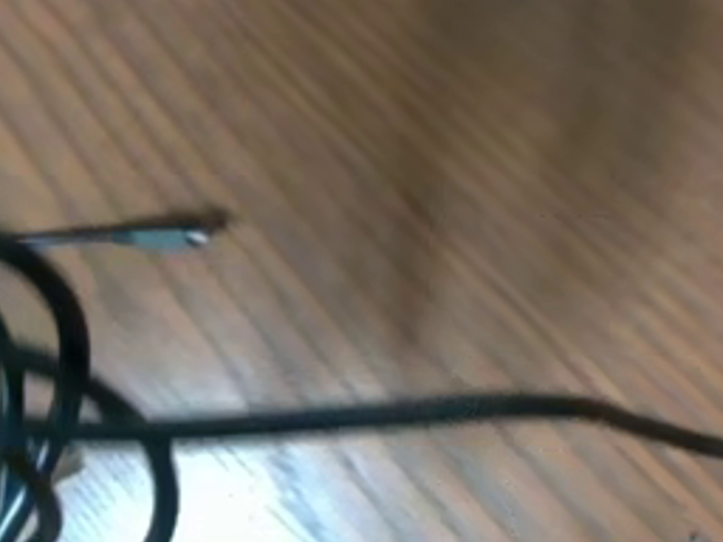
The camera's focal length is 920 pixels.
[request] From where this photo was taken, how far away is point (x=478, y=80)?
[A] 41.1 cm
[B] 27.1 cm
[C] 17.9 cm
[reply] B
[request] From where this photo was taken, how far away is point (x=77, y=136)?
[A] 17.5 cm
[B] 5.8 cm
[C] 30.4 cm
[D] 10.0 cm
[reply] C
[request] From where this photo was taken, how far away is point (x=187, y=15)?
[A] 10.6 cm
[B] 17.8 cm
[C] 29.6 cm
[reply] C
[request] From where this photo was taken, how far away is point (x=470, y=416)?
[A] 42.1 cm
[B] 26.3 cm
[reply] B
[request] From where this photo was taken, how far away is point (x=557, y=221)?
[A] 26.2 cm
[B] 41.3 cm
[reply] A
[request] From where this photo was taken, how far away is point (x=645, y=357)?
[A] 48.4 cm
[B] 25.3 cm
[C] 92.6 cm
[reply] B
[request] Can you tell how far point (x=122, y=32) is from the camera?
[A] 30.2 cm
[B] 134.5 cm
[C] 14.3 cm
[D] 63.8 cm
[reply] A
